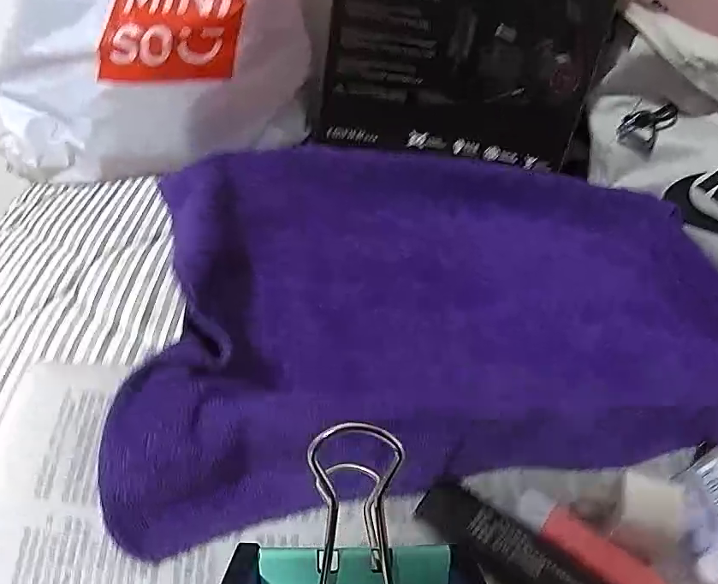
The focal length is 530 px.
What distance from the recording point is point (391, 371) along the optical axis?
0.23 meters

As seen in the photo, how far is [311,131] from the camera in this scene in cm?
42.1

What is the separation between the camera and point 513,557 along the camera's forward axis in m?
0.16

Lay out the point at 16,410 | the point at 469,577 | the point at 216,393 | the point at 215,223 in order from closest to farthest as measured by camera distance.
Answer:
1. the point at 469,577
2. the point at 216,393
3. the point at 16,410
4. the point at 215,223

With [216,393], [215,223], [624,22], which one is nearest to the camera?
[216,393]

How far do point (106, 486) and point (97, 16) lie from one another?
0.29 metres

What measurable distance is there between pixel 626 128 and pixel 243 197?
312 mm

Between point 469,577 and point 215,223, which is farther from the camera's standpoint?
point 215,223

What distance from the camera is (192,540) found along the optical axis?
156 millimetres

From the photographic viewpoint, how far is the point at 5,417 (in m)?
0.19

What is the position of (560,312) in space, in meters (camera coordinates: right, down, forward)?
(0.114, 0.007, 0.284)

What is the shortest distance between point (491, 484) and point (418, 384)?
0.05m

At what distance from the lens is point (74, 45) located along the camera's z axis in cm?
28.3

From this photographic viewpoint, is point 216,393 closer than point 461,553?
No

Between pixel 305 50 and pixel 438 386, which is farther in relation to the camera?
pixel 305 50

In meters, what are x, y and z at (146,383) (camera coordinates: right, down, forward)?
(-0.070, 0.027, 0.161)

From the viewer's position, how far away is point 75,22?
0.28 meters

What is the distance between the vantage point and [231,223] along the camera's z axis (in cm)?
28.2

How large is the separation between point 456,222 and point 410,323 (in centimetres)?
11.4

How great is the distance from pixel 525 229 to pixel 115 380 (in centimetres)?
27.4

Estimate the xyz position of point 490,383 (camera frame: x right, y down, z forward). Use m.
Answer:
(0.060, 0.040, 0.232)

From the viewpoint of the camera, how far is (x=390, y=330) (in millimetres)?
251

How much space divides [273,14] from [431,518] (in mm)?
306
